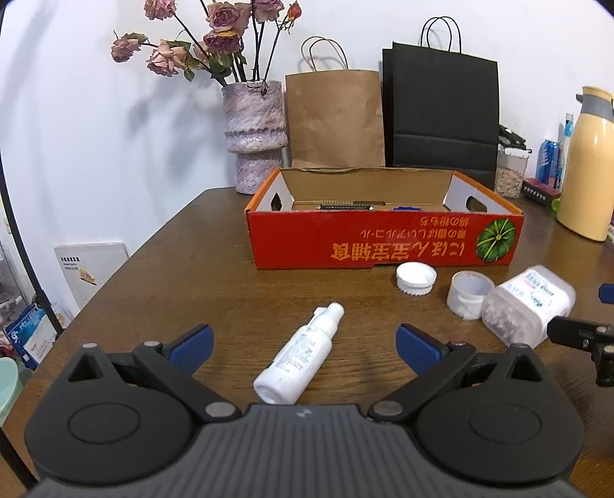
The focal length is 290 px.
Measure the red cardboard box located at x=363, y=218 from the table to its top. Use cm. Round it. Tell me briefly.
It stands 7 centimetres high.
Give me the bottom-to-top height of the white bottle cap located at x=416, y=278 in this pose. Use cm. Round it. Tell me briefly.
Its top is 2 centimetres up.
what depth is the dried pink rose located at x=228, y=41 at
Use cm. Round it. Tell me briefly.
Its depth is about 37 centimetres.
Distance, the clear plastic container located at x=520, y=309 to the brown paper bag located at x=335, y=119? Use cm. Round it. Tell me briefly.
Approximately 51 centimetres.
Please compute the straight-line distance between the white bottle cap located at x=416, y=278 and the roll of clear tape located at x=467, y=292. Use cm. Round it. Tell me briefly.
Best guess: 6 centimetres.
